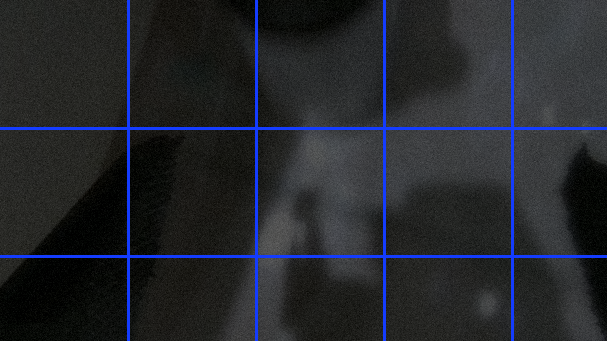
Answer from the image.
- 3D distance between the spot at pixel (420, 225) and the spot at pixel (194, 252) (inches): 4.4
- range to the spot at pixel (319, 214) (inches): 11.2
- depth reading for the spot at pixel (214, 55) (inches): 11.7
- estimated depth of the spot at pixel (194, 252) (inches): 11.3
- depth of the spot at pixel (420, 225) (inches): 11.0
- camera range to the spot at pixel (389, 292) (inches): 10.9
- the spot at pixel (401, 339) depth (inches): 10.7
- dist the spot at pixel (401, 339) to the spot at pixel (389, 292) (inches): 0.9
